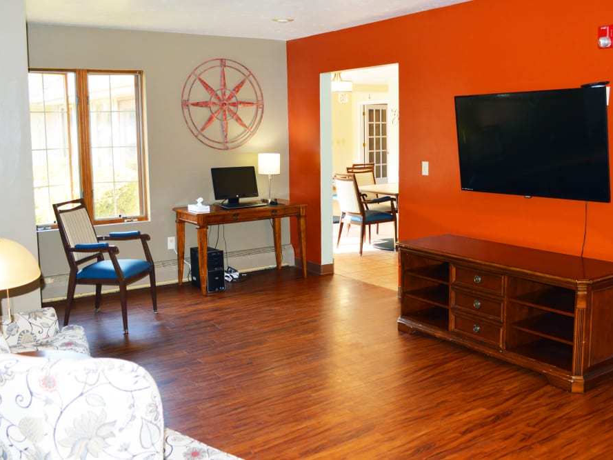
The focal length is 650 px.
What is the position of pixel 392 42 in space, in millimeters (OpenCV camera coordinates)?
(736, -1614, 5637)

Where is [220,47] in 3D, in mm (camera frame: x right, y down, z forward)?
(-854, -1825, 6526)

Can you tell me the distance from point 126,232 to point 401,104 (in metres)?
2.64

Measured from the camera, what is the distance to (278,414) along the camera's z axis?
3.52m

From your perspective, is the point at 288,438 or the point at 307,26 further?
the point at 307,26

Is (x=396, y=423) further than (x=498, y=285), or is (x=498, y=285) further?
(x=498, y=285)

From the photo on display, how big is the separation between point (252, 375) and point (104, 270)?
1.67 meters

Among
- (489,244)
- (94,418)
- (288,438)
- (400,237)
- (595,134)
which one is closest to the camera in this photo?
(94,418)

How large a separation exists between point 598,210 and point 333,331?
79.2 inches

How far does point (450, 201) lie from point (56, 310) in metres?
3.40

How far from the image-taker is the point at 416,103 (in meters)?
5.48

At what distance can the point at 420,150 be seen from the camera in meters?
5.48

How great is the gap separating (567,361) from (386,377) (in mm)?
1066

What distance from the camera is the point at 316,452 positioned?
10.2ft

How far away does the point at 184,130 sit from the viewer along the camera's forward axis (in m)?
6.40

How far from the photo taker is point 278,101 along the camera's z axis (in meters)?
6.94

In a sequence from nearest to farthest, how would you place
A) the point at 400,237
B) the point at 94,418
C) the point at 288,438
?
the point at 94,418, the point at 288,438, the point at 400,237

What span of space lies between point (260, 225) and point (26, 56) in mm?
3418

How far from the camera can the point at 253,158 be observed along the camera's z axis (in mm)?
6869

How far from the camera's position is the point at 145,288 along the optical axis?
630 cm

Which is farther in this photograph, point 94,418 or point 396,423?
point 396,423

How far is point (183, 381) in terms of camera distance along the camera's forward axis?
157 inches

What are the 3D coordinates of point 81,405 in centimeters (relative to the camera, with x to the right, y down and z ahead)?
(-52, 40, 150)
